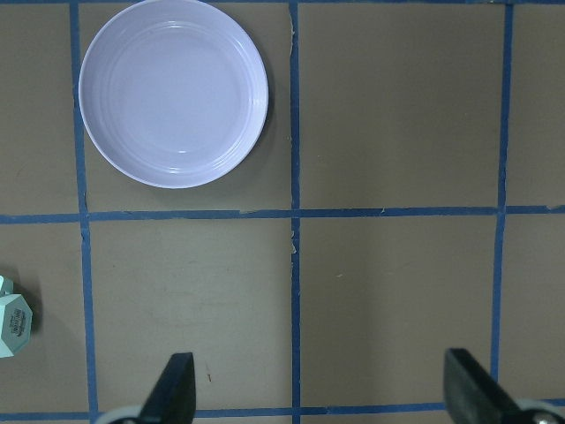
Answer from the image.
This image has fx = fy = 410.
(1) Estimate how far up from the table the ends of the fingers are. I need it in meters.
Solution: 0.32
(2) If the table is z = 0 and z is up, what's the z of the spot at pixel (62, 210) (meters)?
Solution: 0.00
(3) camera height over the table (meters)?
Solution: 0.47
